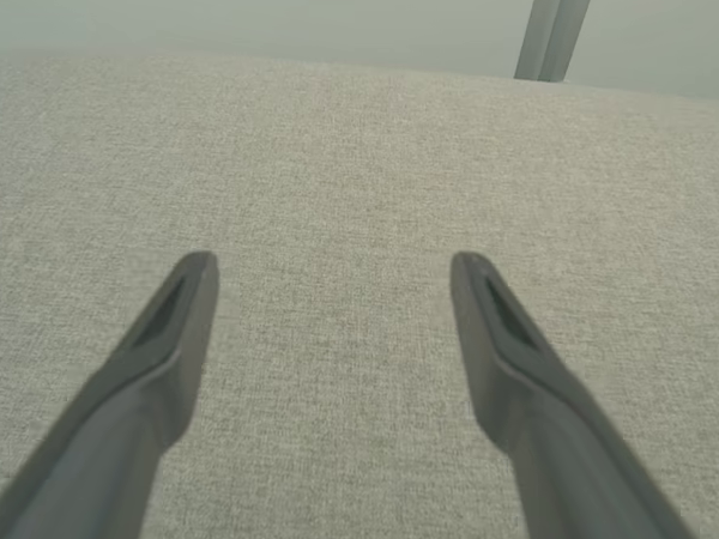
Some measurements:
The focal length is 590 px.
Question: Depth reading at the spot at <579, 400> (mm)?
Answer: 81

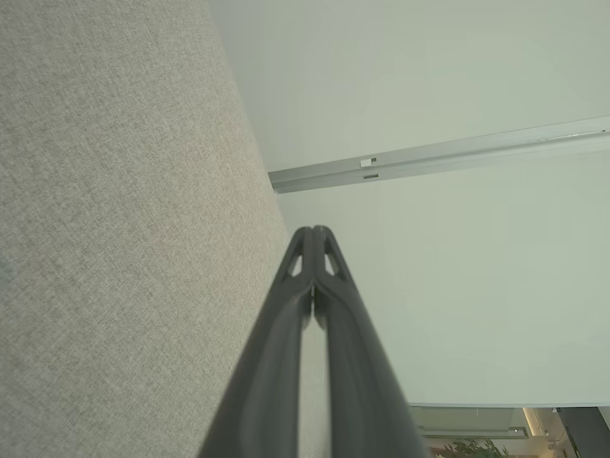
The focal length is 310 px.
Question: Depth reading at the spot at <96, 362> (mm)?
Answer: 150

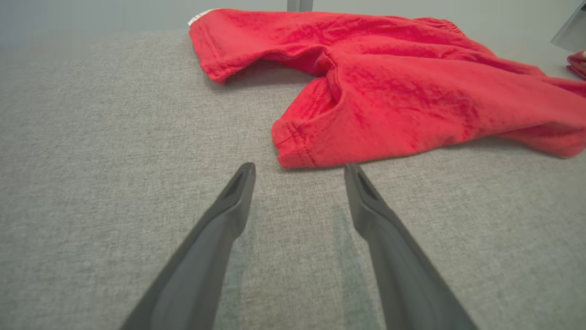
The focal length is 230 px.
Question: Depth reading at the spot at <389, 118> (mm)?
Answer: 149

